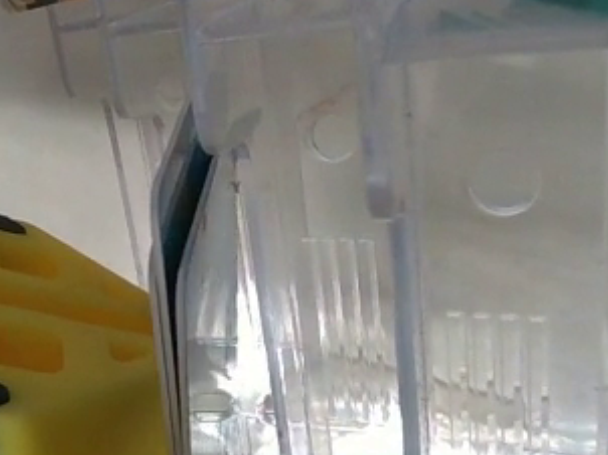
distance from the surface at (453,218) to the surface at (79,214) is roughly 9 centimeters
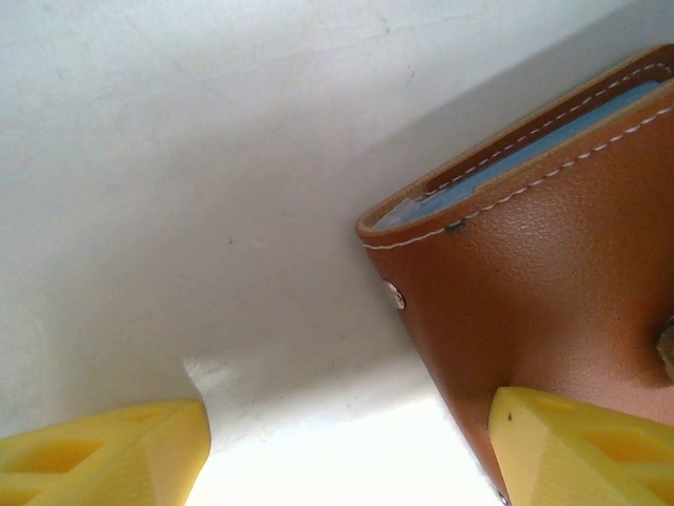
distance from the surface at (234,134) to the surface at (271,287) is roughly 3 centimeters
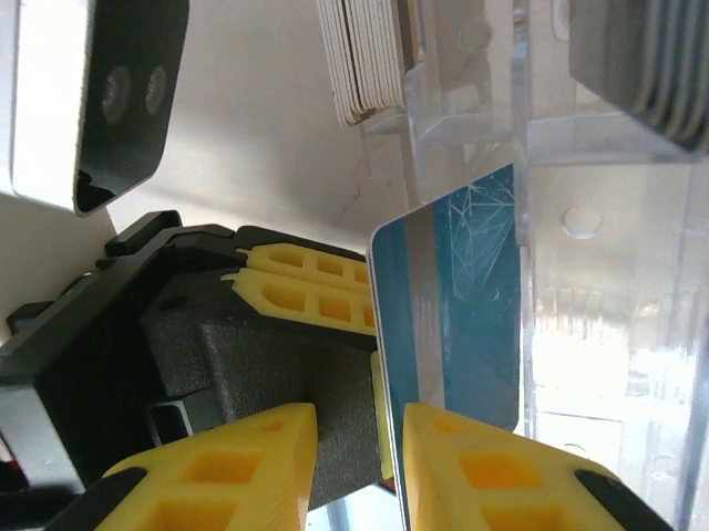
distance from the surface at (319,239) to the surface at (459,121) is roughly 8 centimeters
